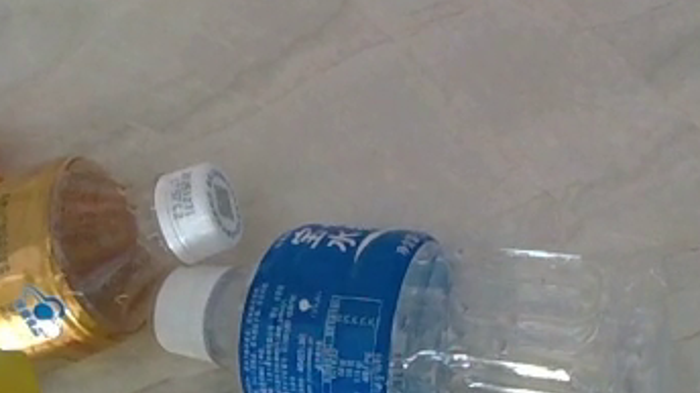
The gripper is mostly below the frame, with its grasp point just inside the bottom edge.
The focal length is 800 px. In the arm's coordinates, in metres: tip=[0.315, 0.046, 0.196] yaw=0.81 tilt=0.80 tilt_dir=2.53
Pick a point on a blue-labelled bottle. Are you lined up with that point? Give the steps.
Blue-labelled bottle: pixel (381, 339)
Going straight down, the gripper lands at: (510, 372)
Error right in the picture ≈ -0.034 m
Error up in the picture ≈ 0.009 m
Picture right, in the arm's axes = (cos(yaw), sin(yaw)) = (cos(0.81), sin(0.81)) = (0.689, 0.724)
Picture up, in the arm's axes = (-sin(yaw), cos(yaw)) = (-0.724, 0.689)
Move = error right × picture right + error up × picture up = -0.034 × (0.689, 0.724) + 0.009 × (-0.724, 0.689) = (-0.030, -0.018) m
Goal = tip + move = (0.315, 0.046) + (-0.030, -0.018) = (0.285, 0.028) m
Length of the move = √((-0.030)² + (-0.018)²) = 0.035 m
Lined up (within 0.02 m)? 0.035 ≥ 0.02, so no
